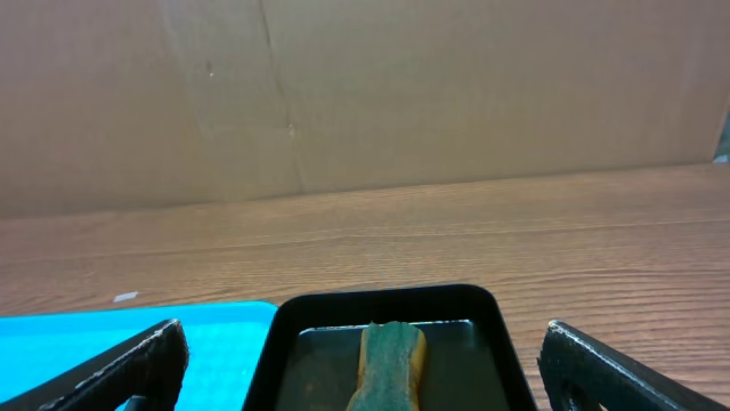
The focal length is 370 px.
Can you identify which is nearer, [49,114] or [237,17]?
[237,17]

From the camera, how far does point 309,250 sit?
0.49 meters

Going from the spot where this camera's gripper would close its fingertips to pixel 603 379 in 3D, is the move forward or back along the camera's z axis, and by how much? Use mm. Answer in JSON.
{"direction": "back", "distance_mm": 24}

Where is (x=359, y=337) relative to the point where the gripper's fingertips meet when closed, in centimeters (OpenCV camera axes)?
(-0.1, 8.7, 24.5)

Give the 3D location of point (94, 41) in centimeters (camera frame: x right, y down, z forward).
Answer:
(-41.2, -25.0, 56.4)

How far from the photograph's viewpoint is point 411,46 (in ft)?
1.77

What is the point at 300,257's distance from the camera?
0.48 metres

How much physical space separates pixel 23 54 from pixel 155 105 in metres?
0.21

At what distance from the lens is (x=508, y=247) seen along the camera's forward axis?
44.1 cm

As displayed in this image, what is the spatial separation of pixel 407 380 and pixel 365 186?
1.385 feet

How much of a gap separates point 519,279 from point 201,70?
1.771 ft

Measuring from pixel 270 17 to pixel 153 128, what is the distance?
0.920ft

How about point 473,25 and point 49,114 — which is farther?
point 49,114

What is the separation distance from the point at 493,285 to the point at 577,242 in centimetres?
13.3

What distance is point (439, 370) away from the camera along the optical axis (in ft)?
0.97

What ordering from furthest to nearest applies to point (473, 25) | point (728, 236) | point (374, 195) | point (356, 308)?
point (374, 195)
point (473, 25)
point (728, 236)
point (356, 308)

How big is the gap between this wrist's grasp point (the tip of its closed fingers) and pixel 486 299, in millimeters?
249

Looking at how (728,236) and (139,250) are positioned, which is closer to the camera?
(728,236)

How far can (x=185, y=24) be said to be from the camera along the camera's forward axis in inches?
21.42

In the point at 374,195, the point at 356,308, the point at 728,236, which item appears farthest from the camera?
the point at 374,195

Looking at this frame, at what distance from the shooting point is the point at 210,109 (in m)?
0.60

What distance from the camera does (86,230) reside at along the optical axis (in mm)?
646

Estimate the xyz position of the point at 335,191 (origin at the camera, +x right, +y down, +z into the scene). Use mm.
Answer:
(-46, -23, 663)

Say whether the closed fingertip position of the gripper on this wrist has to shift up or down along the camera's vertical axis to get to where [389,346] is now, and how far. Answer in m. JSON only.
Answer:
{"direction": "down", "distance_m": 0.078}

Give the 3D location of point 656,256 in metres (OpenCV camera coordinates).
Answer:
(0.315, 0.056, 0.392)

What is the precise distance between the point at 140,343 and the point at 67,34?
0.69 meters

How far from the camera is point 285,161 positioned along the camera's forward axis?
642 millimetres
